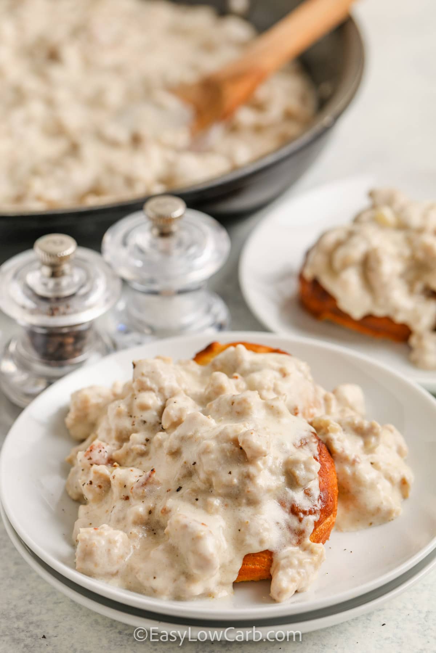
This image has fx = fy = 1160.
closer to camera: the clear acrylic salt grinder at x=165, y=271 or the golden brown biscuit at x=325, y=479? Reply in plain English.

Looking at the clear acrylic salt grinder at x=165, y=271 and the golden brown biscuit at x=325, y=479, what sits nearer the lens is the golden brown biscuit.

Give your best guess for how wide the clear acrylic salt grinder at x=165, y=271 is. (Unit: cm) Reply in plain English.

Edge to edge, the clear acrylic salt grinder at x=165, y=271 spans 5.6 cm.

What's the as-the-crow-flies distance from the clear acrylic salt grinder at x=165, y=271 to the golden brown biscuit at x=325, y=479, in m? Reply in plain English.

The golden brown biscuit at x=325, y=479 lies at a distance from the clear acrylic salt grinder at x=165, y=271 of about 0.172 m.

